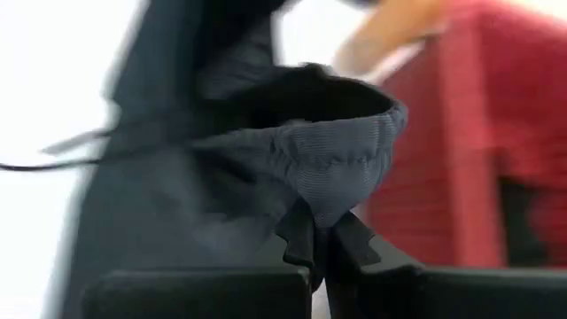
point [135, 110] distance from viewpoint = 34.2 centimetres
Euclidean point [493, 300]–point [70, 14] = 48.2 centimetres
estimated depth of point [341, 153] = 9.4 centimetres
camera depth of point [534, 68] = 36.8 centimetres
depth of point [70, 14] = 35.8 centimetres
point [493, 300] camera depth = 3.4 centimetres
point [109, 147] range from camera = 33.8 centimetres
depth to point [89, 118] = 34.3 centimetres
